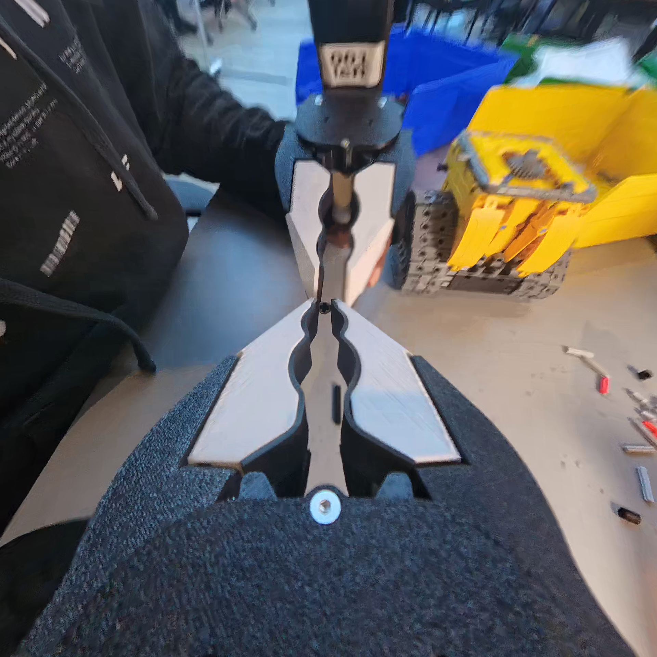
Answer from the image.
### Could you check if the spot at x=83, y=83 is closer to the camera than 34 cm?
Yes.

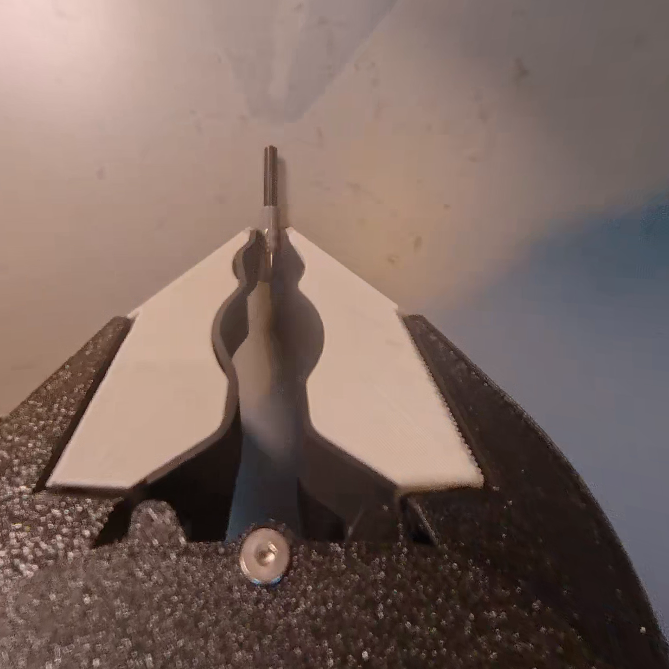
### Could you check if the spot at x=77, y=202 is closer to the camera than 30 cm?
Yes.

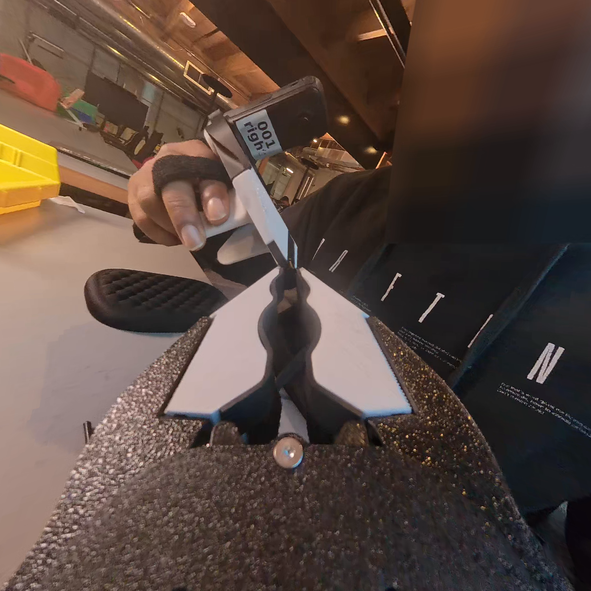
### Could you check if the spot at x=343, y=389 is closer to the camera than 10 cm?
Yes.

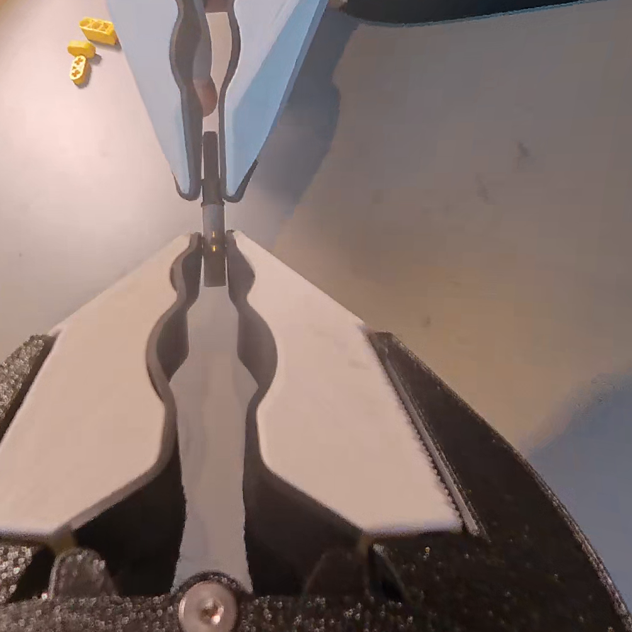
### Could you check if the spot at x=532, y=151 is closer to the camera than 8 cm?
No.

